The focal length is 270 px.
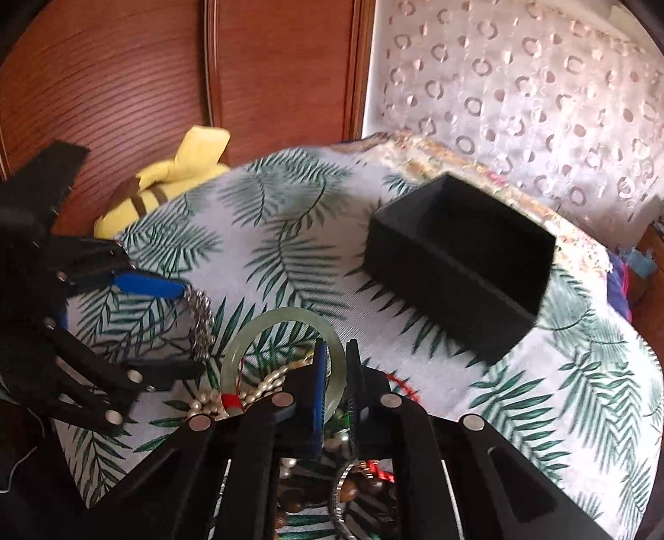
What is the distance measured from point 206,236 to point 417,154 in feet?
3.745

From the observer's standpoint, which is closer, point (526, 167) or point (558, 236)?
point (558, 236)

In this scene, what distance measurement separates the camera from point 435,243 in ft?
0.809

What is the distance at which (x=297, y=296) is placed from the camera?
0.197 meters

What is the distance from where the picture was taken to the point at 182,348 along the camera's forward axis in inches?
6.32

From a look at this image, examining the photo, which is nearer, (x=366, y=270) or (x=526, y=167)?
(x=366, y=270)

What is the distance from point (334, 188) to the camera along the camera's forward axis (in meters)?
0.313

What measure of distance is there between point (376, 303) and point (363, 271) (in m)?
0.033

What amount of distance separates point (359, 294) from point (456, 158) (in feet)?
4.204

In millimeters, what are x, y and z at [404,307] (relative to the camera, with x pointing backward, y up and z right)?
(-192, -27, 54)

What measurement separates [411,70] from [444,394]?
2217 millimetres

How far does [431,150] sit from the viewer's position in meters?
1.174

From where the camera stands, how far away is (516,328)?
125 mm

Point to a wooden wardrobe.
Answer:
[165,68]

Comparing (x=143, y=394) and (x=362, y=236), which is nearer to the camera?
(x=143, y=394)

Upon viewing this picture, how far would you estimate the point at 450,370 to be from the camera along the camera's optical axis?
0.155m

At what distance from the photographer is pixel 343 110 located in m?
1.133

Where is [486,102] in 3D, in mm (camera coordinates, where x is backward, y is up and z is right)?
(-1354, 1186, 1064)
